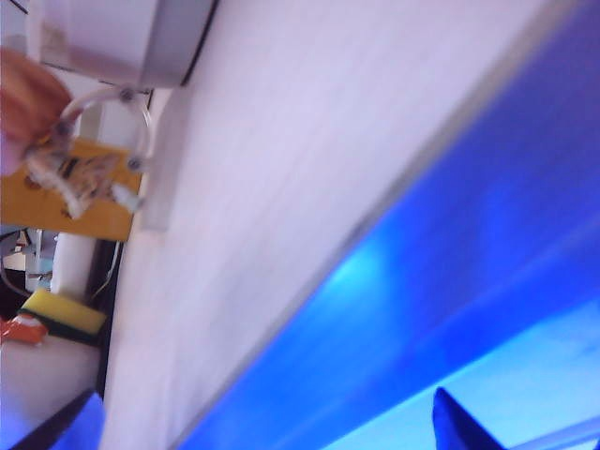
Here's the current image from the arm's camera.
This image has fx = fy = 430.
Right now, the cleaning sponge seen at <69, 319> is 37.1 cm from the gripper tips.
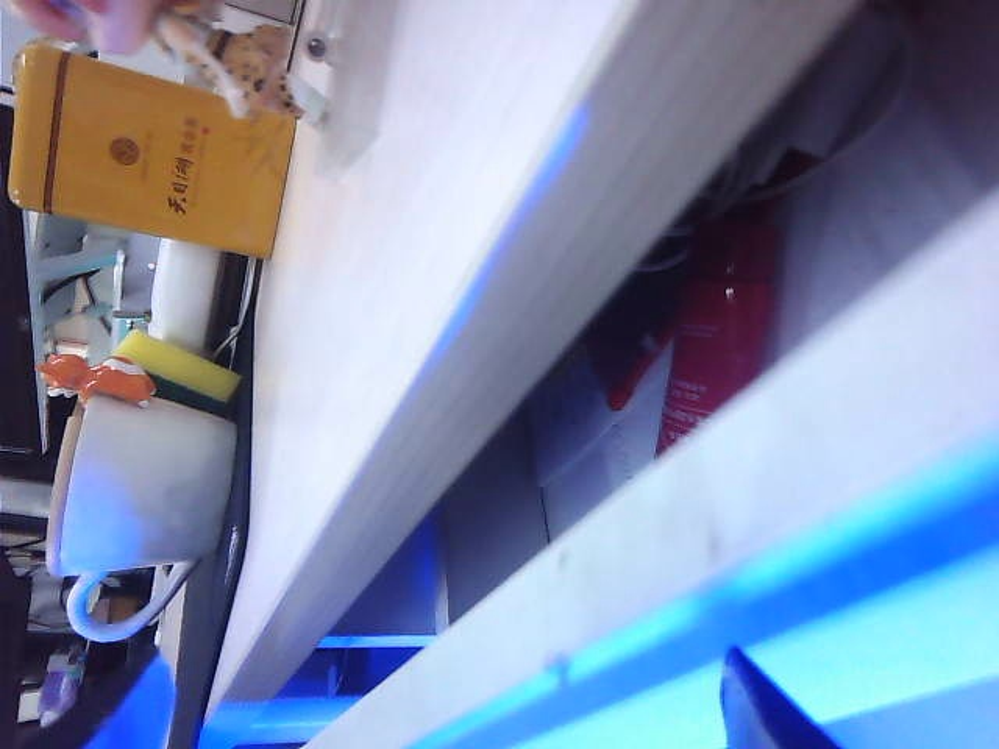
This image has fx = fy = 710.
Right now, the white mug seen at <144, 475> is 32.0 cm from the gripper tips.
